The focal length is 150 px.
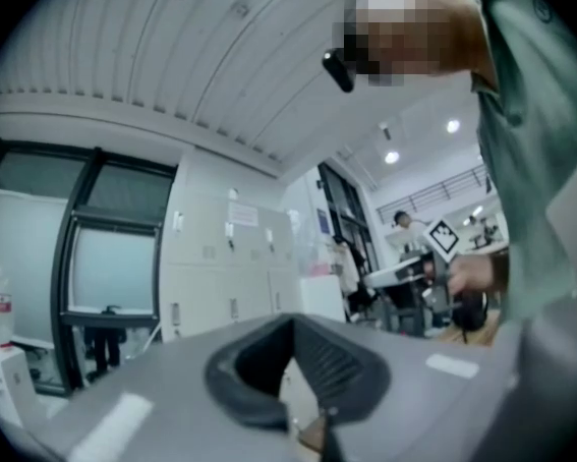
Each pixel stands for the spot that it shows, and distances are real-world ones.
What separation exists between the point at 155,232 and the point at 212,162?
0.900m

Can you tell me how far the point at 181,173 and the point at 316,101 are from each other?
1466mm

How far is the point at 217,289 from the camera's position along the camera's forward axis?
0.709m

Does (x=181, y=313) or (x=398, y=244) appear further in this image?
(x=398, y=244)

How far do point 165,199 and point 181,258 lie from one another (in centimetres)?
117.0

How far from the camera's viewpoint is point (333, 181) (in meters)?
4.864

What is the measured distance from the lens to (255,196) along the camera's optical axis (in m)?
1.737

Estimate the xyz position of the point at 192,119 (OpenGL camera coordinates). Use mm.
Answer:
(-977, 1152, -1233)

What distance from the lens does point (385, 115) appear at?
1162 millimetres

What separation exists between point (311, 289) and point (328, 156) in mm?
1502

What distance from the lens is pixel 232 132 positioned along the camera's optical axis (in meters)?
1.519

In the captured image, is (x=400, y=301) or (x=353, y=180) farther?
(x=353, y=180)

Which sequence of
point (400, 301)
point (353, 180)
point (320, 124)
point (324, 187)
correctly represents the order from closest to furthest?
point (400, 301)
point (320, 124)
point (324, 187)
point (353, 180)

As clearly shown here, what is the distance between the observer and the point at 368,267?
4392 mm

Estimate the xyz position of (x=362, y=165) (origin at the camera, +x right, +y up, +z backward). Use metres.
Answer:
(2.951, 2.659, -5.518)

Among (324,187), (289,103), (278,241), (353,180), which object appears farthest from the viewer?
(353,180)

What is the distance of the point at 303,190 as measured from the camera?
8.208 ft

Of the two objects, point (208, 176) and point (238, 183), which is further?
point (238, 183)

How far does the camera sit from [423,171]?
5121 mm

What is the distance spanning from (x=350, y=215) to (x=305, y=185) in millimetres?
2340

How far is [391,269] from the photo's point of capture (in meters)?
0.218

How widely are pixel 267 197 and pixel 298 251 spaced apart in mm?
834

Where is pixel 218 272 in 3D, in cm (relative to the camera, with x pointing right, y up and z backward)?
(-37.0, -21.4, -74.6)
